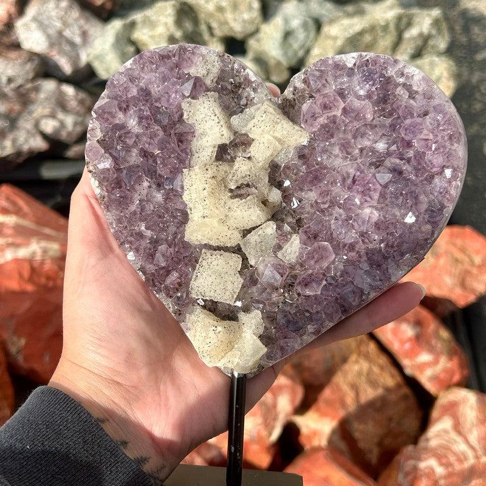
Question: Width of the red rock at column 362, row 410 please. No need to be exact. Use a full sentence.
Answer: To grasp the red rock at column 362, row 410, the gripper must open about 9cm.

Question: How far from the camera would you say the gray rock at column 112, row 47 is? No need to be exact. Use a full sentence.
Answer: In this image, the depth of the gray rock at column 112, row 47 is roughly 71cm.

Question: Tell me how far into the scene the red rock at column 362, row 410 sits, measured from the camera. No need to be exact. Use a full sentence.
Answer: Along the camera's viewing axis, the red rock at column 362, row 410 is 60cm out.

